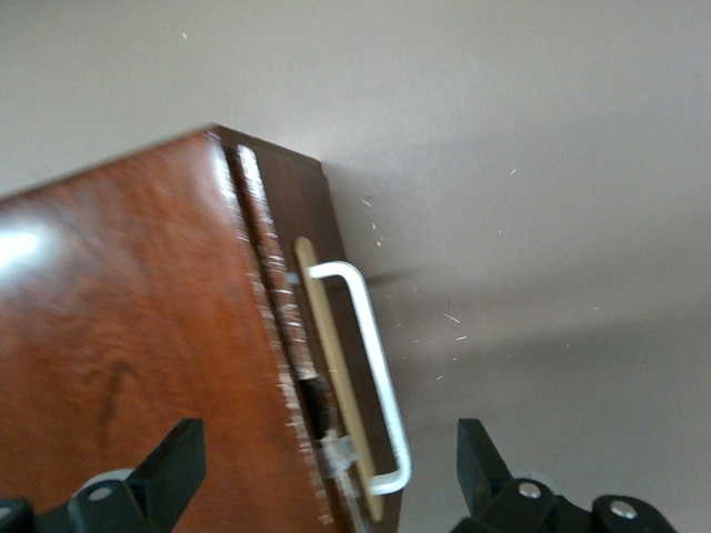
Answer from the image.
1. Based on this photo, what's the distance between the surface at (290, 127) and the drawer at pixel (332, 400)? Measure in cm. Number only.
28.2
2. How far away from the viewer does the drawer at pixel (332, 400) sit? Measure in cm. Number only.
26.7
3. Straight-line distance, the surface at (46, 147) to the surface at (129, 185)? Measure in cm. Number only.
34.1
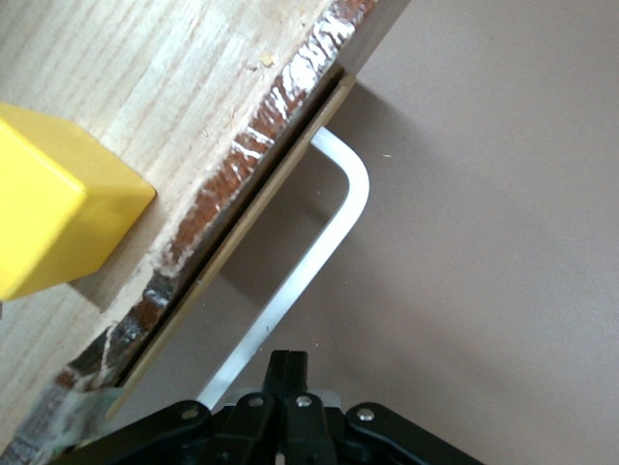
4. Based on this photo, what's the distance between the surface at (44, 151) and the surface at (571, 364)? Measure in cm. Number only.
34.4
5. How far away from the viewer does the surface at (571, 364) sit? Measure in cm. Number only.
27.8
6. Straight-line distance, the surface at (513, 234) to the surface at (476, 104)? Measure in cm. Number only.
9.8
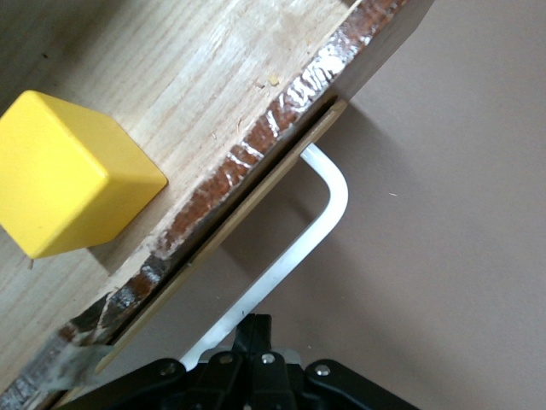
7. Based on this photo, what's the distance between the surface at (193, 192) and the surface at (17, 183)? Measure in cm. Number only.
9.2
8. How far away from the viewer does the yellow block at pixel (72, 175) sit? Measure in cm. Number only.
13.8
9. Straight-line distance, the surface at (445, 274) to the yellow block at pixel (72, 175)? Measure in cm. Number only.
27.2
